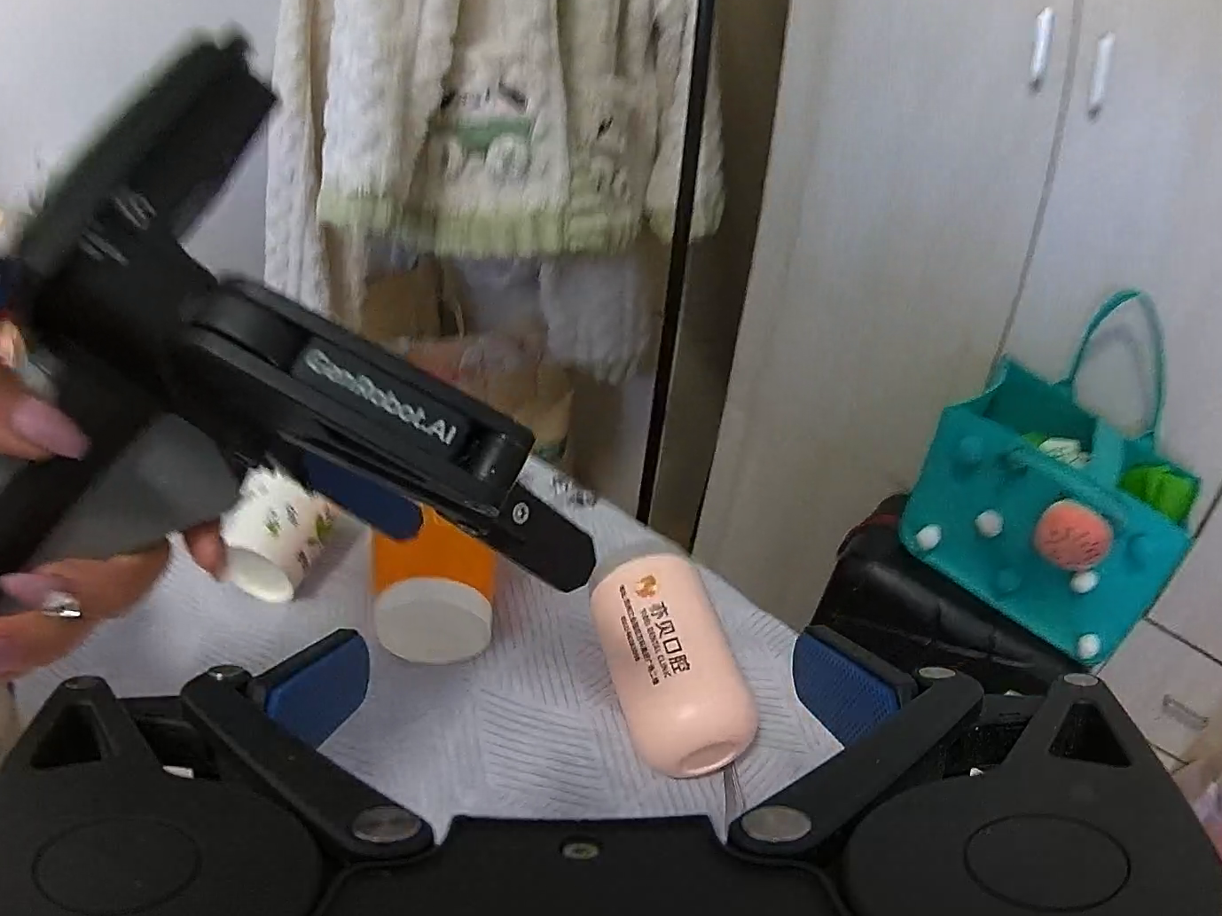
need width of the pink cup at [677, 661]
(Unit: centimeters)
about 6 cm
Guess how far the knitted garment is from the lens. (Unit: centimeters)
about 58 cm
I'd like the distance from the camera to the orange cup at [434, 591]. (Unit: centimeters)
about 31 cm
